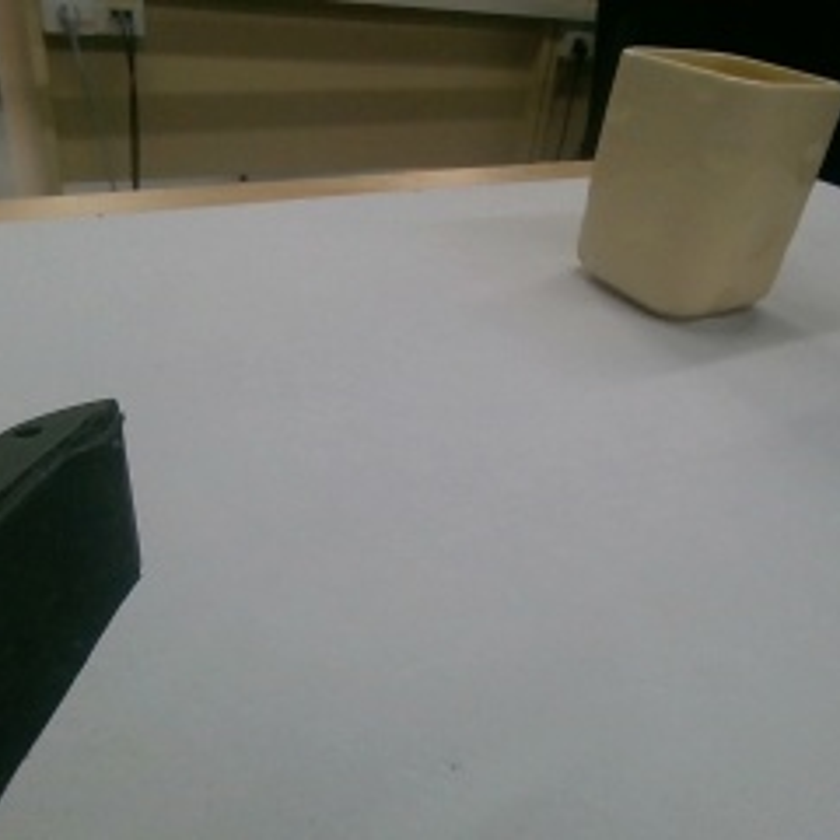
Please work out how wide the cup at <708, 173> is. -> The estimated width of the cup at <708, 173> is 0.099 m.
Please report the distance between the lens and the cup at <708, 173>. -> Measured from the camera, the cup at <708, 173> is 0.330 m away.
